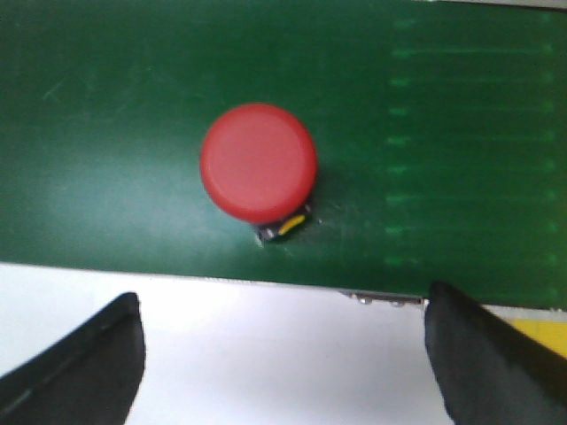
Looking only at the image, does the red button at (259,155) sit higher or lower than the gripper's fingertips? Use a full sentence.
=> The red button at (259,155) is higher in the image.
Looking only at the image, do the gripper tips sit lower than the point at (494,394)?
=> No.
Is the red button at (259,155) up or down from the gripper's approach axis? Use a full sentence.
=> In the tool frame, the vertical direction toward the red button at (259,155) is up.
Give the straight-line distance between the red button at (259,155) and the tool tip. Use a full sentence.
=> The separation between the fingertips and the red button at (259,155) measures 49 mm.
